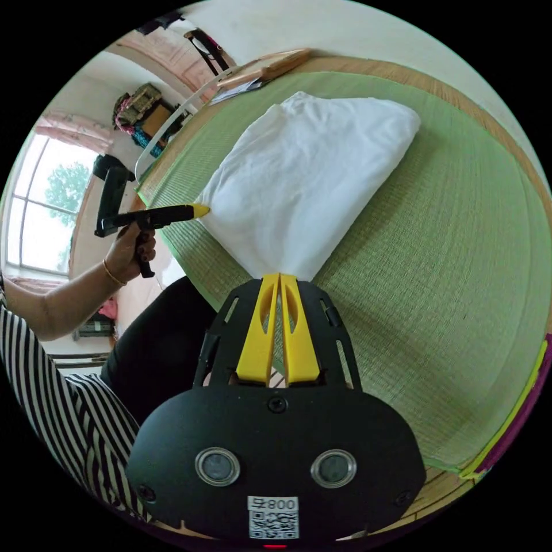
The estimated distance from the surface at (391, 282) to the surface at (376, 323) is 5.6 cm.
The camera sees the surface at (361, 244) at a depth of 20.0 cm.
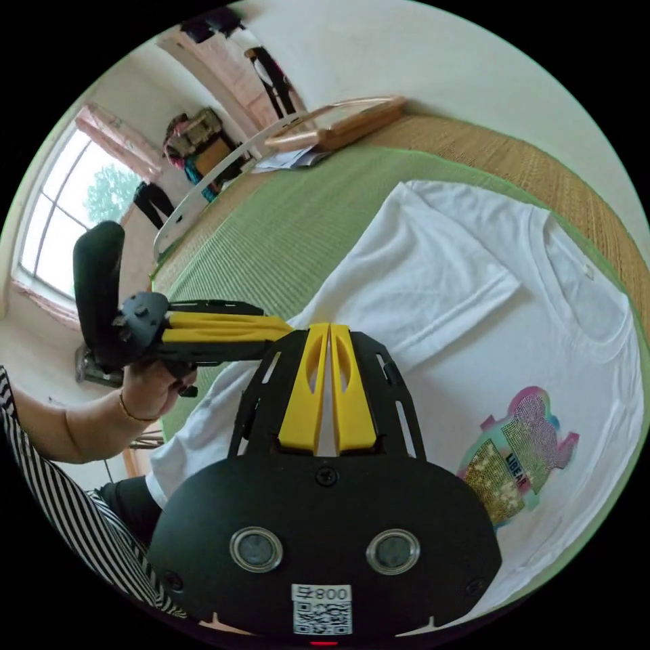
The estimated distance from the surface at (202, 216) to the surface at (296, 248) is 66.2 cm.
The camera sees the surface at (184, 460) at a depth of 24.8 cm.
